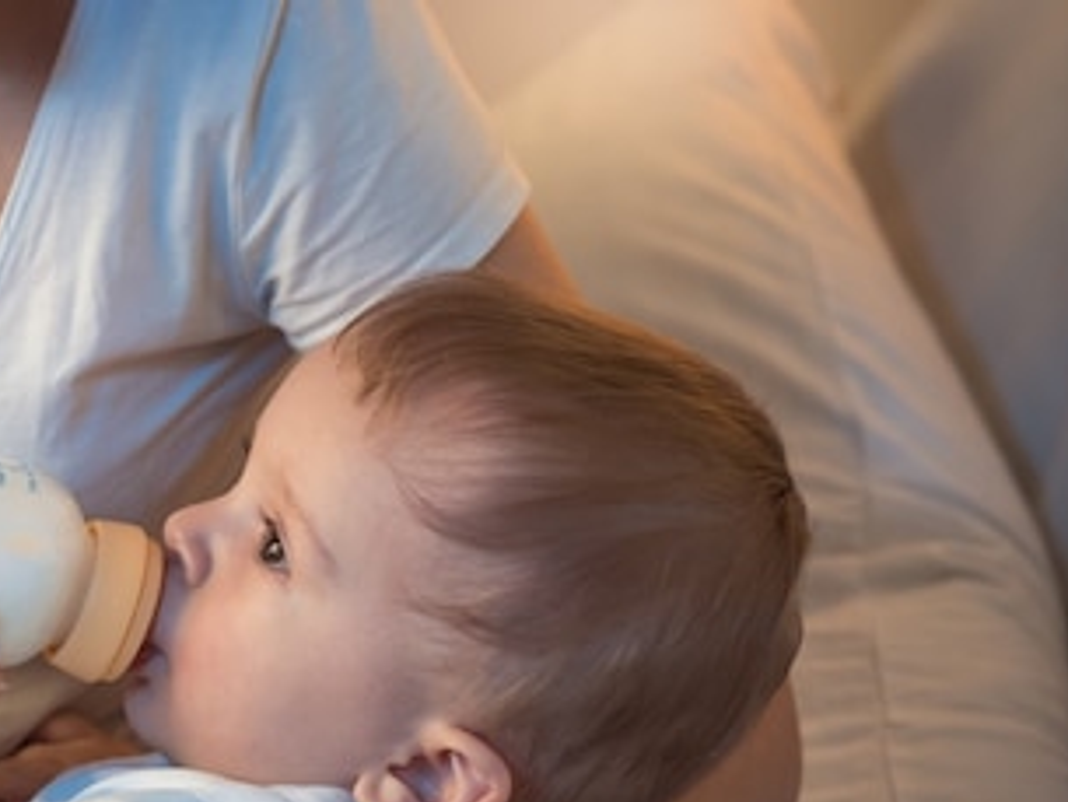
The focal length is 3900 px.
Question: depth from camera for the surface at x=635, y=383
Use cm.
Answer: Its depth is about 109.4cm.

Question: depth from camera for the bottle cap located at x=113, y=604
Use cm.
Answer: Its depth is about 108.3cm.

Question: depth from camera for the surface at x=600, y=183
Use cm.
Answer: Its depth is about 148.5cm.

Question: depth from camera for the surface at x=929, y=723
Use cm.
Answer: Its depth is about 129.8cm.

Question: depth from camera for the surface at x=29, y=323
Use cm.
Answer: Its depth is about 114.5cm.

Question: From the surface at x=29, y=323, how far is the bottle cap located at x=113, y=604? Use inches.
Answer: roughly 4.2in

